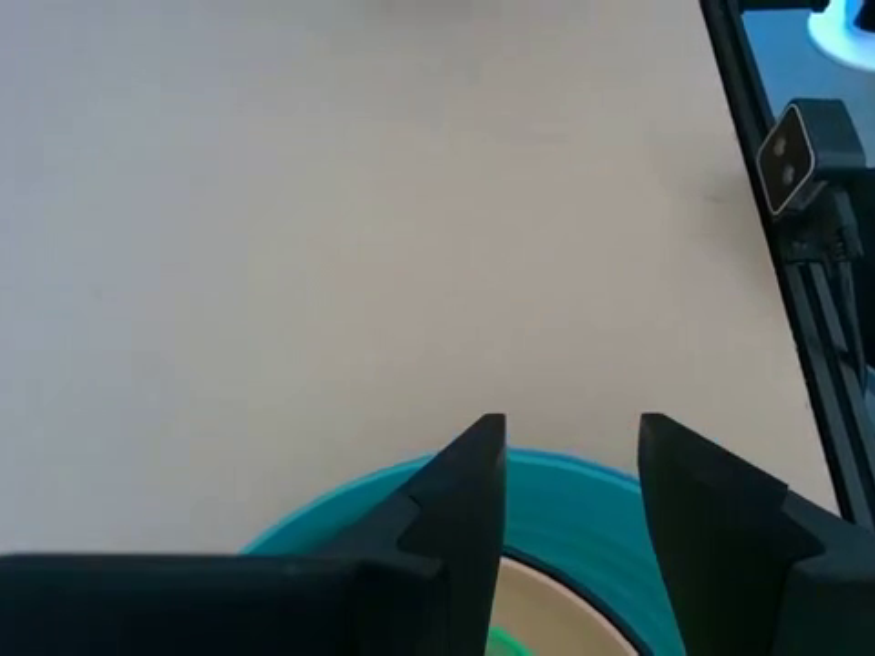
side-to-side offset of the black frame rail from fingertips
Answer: Right by 5.7 inches
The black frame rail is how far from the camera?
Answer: 10.2 inches
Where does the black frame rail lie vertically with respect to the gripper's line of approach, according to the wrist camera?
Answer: Down by 4.2 inches
